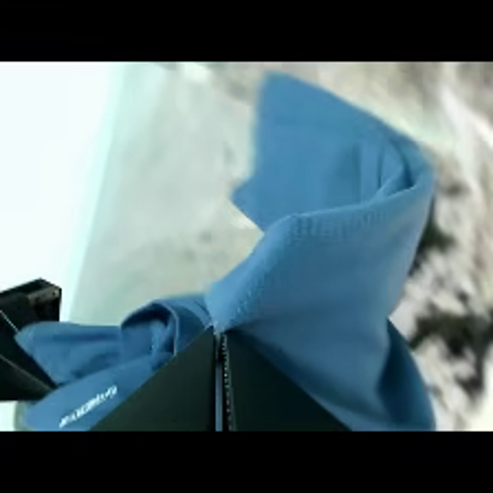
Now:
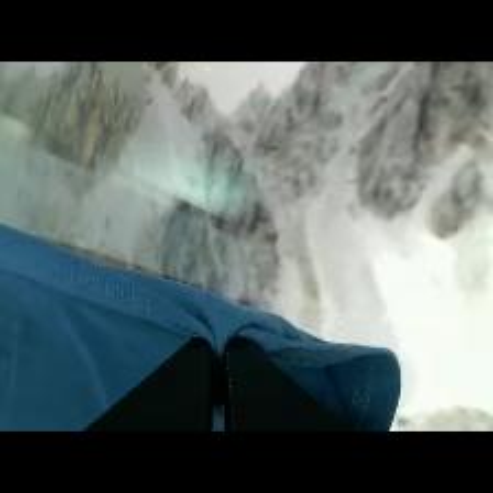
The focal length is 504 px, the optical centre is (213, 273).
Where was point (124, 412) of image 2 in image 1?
on the gripper
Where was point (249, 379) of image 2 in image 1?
on the gripper
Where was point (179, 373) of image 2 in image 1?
on the gripper
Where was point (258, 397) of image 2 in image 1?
on the gripper
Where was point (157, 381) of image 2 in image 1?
on the gripper
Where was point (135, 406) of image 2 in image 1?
on the gripper
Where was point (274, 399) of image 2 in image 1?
on the gripper
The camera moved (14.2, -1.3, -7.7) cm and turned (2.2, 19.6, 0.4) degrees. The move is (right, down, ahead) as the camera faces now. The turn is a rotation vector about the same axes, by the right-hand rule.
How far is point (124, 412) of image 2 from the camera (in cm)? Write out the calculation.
Same point in image 1: it moves with the camera, so can't triangulate
Depth by eye ≈ 12.8 cm
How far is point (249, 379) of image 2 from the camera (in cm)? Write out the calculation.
Same point in image 1: it moves with the camera, so can't triangulate
Depth by eye ≈ 14.8 cm
